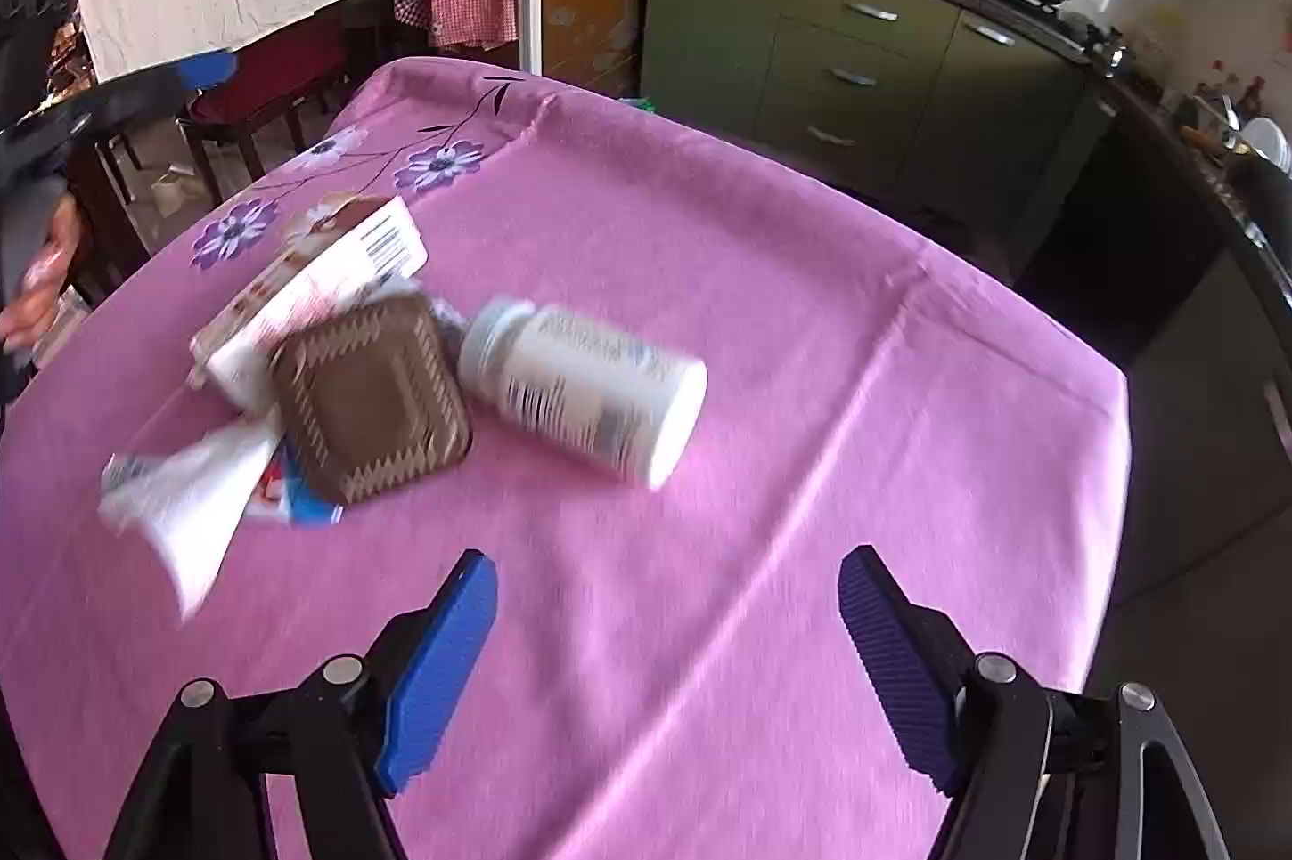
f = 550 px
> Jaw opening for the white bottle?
45 millimetres.
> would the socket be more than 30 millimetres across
This photo doesn't show any socket.
